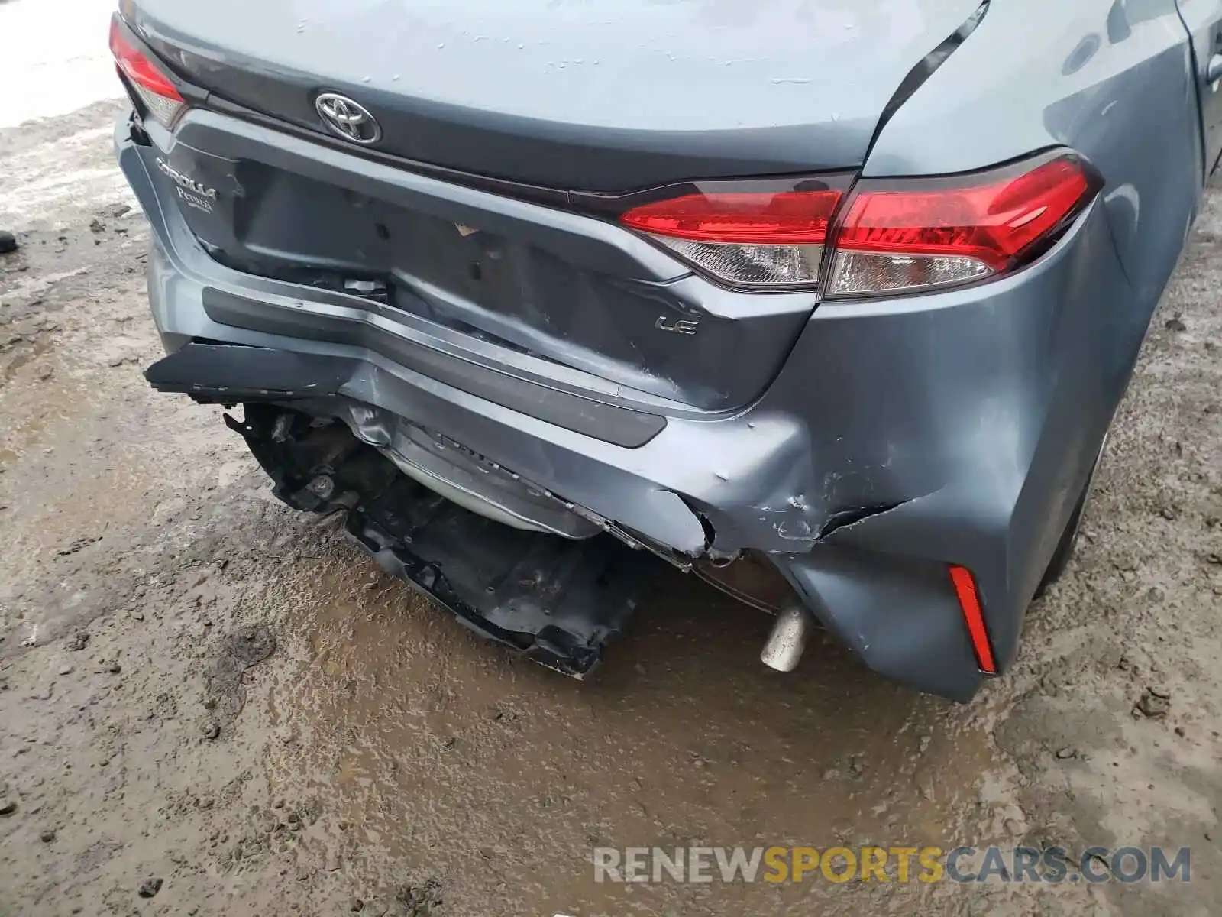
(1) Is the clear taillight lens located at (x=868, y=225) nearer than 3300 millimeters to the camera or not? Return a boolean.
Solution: true
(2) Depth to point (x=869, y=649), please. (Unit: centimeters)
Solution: 191.6 centimeters, roughly.
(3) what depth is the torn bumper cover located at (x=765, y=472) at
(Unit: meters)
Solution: It's about 1.770 meters away.
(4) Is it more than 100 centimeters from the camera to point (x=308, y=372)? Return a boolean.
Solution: true
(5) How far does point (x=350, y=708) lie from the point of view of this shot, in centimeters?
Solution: About 257.3 centimeters from the camera.
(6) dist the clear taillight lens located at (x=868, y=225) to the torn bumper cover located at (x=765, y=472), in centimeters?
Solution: roughly 39.5 centimeters
